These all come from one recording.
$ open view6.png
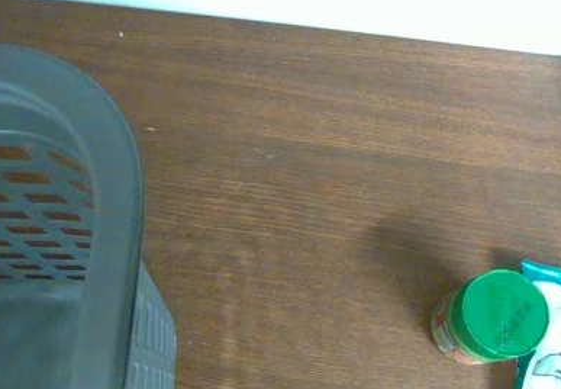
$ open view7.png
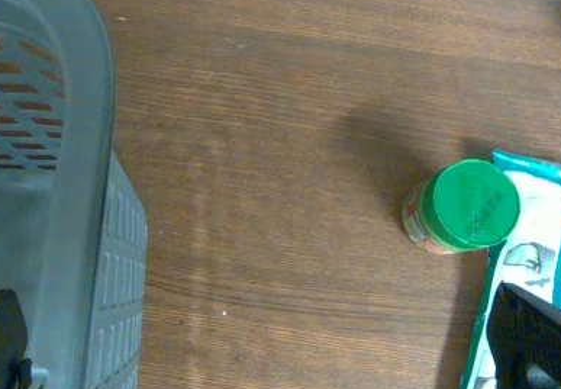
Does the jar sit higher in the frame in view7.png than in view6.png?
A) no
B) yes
B
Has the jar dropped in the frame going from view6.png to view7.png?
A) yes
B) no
B
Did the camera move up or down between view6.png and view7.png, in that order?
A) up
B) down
B
